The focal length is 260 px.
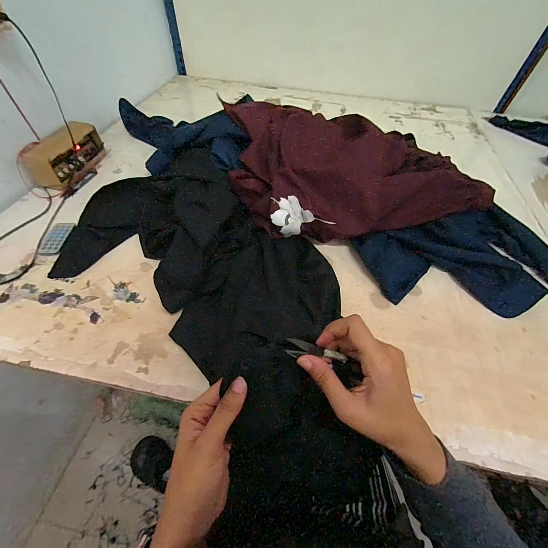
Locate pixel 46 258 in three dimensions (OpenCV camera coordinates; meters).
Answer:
(-0.434, -0.030, 0.500)

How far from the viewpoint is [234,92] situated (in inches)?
43.70

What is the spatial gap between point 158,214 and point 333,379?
475 millimetres

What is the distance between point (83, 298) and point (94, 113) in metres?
0.62

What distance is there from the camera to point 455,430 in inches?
14.34

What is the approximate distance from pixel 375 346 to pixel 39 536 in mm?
1236

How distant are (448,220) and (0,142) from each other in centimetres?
94.3

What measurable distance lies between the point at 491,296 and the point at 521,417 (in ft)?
0.68

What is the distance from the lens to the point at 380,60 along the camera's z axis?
1.07 metres

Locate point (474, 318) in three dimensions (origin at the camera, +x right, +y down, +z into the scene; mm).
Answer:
(355, 80, 465)

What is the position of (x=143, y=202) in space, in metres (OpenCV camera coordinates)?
(-0.280, -0.153, 0.561)

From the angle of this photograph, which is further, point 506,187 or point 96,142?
point 506,187

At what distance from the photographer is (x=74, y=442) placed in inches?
35.86

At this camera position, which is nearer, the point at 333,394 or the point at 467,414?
the point at 333,394

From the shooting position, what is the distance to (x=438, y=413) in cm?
37.8

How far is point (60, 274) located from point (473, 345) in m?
0.74

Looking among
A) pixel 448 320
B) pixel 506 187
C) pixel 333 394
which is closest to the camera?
pixel 333 394

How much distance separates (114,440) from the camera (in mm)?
1010

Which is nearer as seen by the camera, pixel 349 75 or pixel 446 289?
pixel 446 289

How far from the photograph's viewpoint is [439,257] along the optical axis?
1.743 feet

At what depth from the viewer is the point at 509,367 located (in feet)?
1.39

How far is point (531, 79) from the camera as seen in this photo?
1145mm

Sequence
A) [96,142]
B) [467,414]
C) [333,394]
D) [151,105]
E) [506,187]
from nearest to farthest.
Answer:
1. [333,394]
2. [467,414]
3. [96,142]
4. [506,187]
5. [151,105]
